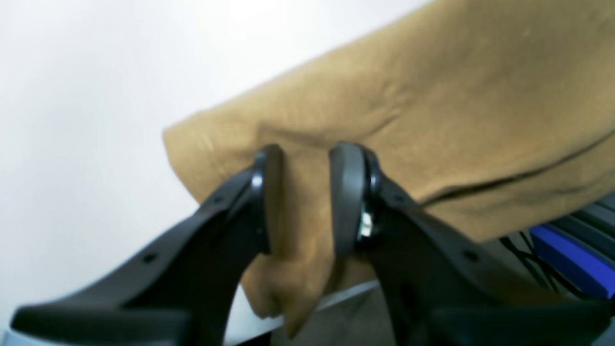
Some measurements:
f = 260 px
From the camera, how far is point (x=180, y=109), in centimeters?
12.9 centimeters.

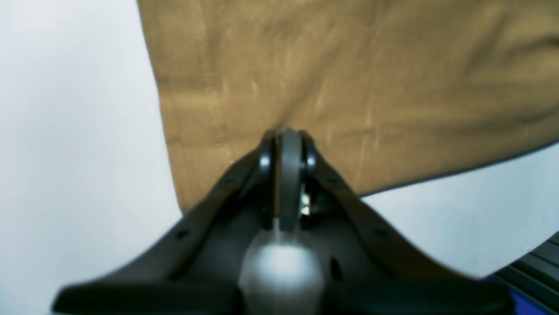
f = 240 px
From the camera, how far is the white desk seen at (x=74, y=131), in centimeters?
9.9 centimeters.

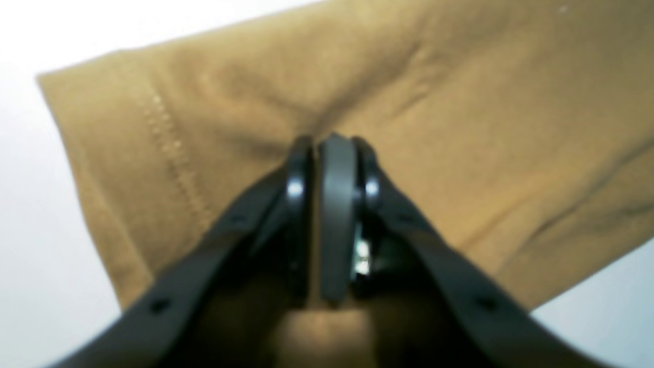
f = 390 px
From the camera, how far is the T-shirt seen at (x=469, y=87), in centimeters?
14.4 centimeters.

